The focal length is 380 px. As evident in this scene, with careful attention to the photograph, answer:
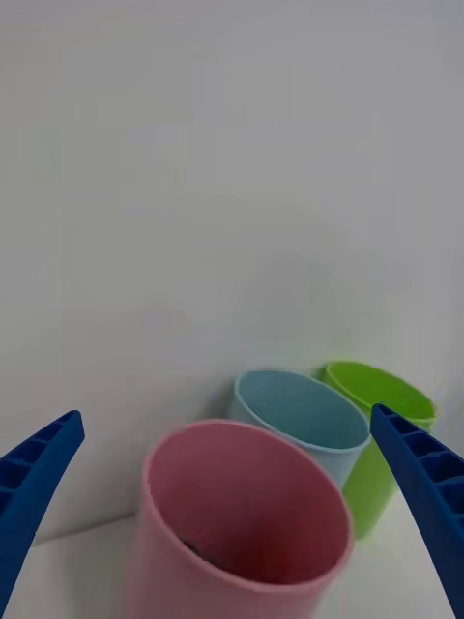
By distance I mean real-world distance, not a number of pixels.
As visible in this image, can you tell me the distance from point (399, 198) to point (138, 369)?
43.8cm

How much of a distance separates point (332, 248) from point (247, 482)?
31.3cm

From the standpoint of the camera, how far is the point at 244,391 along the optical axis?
48.9 cm

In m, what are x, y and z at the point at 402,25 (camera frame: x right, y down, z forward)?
(0.205, -0.340, 0.448)

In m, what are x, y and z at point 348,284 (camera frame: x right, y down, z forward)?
(0.174, -0.040, 0.561)

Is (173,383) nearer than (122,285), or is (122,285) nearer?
(122,285)

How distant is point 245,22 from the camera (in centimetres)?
34.5

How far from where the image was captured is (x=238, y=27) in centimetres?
34.3

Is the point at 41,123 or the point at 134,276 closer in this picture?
the point at 41,123

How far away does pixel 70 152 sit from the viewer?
30.4 centimetres

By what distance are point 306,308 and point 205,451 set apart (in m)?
0.250

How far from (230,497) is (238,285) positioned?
0.231 meters

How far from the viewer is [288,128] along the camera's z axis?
41.2cm

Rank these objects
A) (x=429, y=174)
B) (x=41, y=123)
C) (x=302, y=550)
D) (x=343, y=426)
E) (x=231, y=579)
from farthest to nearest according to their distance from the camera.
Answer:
(x=429, y=174)
(x=343, y=426)
(x=302, y=550)
(x=41, y=123)
(x=231, y=579)

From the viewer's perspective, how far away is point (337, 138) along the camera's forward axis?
45.6 centimetres

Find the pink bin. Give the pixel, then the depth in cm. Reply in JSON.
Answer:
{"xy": [243, 527], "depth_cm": 39.8}

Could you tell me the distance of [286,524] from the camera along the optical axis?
14.46 inches

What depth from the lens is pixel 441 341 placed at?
782mm
